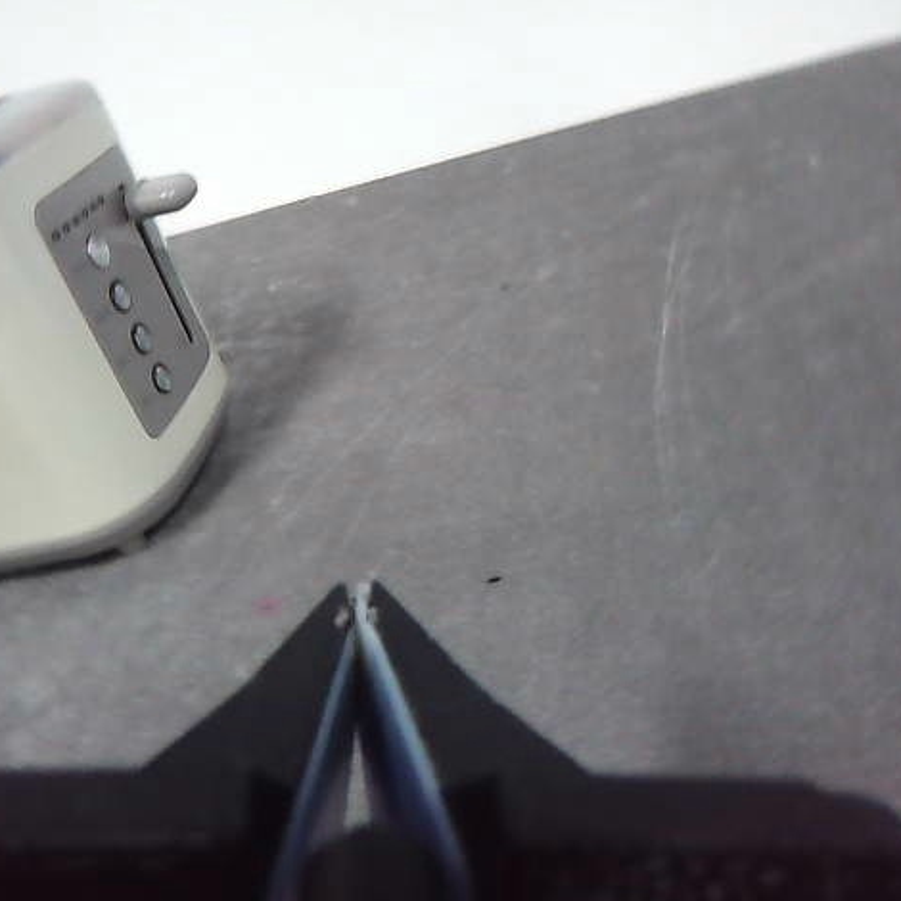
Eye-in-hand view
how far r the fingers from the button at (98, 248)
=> Close to 28.5 centimetres.
